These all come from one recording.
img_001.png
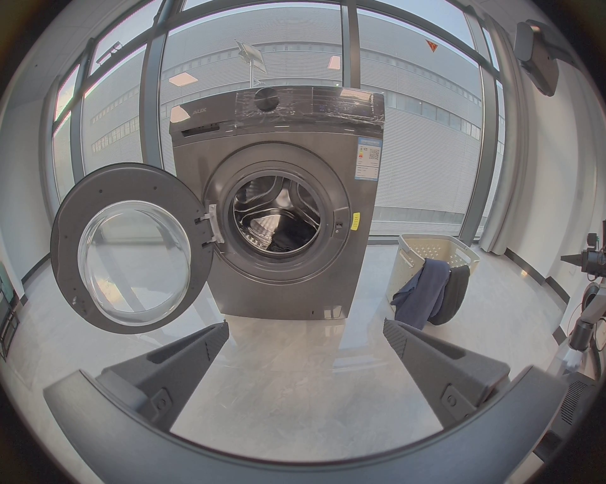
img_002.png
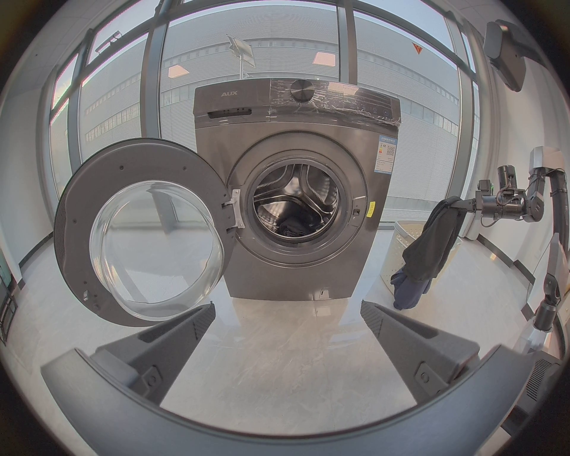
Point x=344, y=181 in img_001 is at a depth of 41.5 cm.
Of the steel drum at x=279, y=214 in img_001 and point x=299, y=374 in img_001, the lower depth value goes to point x=299, y=374 in img_001.
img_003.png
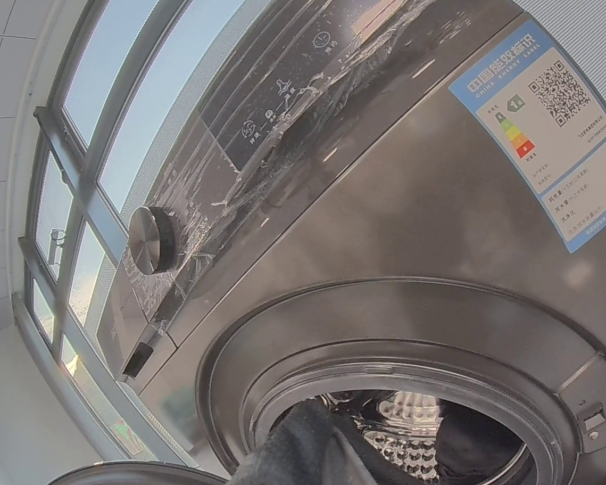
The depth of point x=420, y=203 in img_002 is 133.4 cm.
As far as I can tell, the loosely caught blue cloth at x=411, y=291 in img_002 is 53.6 cm from the camera.
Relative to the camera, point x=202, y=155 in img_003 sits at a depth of 19.2 cm.
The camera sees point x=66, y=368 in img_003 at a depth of 255.9 cm.
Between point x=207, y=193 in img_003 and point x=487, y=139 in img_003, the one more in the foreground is point x=487, y=139 in img_003.
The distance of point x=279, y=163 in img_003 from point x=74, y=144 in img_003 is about 213.0 cm.
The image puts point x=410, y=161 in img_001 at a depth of 109.1 cm.
